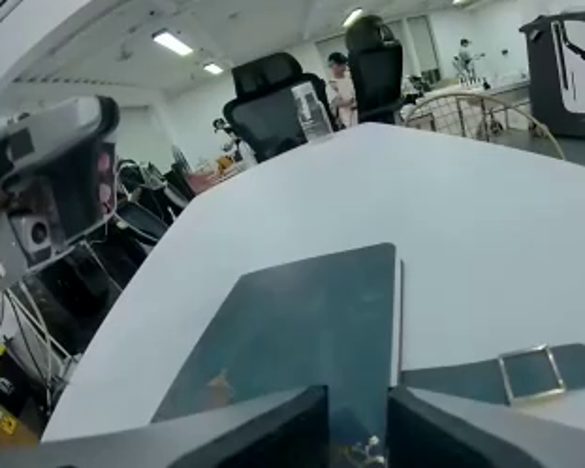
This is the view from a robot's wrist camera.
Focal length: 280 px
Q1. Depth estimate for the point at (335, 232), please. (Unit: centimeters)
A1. roughly 28 cm

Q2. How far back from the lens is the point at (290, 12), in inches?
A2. roughly 168 in

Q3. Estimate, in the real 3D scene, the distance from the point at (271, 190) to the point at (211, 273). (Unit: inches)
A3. roughly 10 in

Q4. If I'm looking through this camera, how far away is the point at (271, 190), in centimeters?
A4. roughly 54 cm

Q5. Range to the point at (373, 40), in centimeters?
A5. roughly 119 cm

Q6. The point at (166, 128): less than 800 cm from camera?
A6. yes

